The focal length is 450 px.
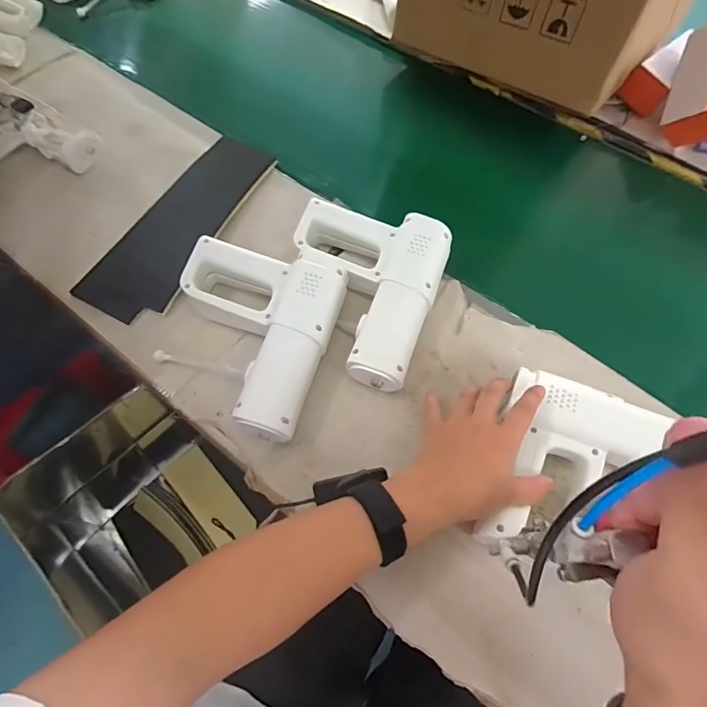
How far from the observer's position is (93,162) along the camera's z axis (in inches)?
25.96

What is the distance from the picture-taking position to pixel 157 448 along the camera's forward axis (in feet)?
3.548

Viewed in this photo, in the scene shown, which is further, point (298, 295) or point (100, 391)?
point (100, 391)

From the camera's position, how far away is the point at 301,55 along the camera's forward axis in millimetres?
896

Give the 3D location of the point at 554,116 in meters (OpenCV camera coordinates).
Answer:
(0.337, -0.399, 0.762)

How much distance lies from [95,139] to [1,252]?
0.809ft

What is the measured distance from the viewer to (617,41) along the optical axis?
607 millimetres

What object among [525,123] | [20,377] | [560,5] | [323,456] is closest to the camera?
[323,456]

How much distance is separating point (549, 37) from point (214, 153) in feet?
1.667

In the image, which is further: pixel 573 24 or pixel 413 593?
pixel 573 24

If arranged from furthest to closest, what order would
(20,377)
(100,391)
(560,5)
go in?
(100,391), (20,377), (560,5)

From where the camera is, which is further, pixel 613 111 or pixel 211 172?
pixel 613 111

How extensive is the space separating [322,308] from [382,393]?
0.379 feet

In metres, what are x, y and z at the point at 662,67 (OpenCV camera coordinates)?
(0.505, -0.469, 0.746)

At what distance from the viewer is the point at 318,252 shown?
0.520 m

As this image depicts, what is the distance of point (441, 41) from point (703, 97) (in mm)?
397

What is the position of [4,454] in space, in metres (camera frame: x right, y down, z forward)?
(-0.715, 0.206, 0.896)

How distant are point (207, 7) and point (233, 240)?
70.9 centimetres

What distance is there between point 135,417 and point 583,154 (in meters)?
0.992

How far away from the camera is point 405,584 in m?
0.412

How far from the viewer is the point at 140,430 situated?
0.959m

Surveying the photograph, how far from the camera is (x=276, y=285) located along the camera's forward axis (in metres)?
0.508

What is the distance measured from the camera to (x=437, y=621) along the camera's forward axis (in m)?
0.406
